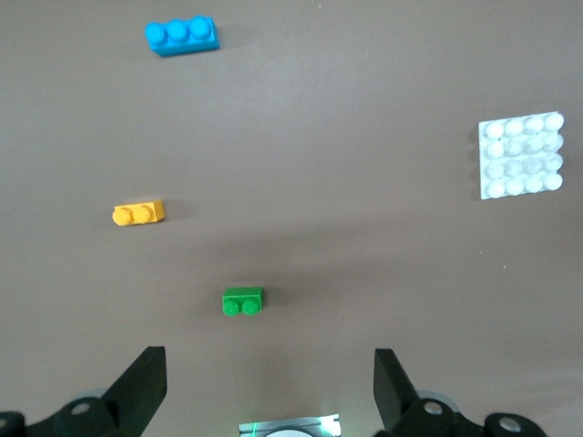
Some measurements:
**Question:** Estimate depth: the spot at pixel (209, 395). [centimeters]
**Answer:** ~66.1 cm.

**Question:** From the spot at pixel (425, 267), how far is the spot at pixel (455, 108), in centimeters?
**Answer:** ~26.8 cm.

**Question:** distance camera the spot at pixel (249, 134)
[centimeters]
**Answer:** ~56.7 cm.

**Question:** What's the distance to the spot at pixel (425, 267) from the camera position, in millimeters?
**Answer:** ~617 mm.

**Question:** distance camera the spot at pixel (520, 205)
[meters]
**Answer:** ~0.599 m.

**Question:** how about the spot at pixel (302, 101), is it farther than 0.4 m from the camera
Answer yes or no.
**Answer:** Yes.

